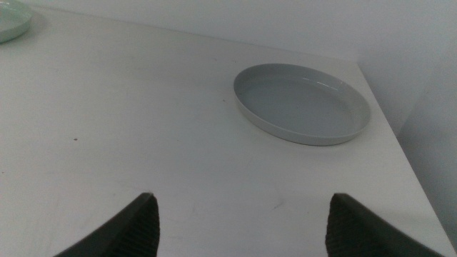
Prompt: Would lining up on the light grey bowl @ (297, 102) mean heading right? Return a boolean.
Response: True

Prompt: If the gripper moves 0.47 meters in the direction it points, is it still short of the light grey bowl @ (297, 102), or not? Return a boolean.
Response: False

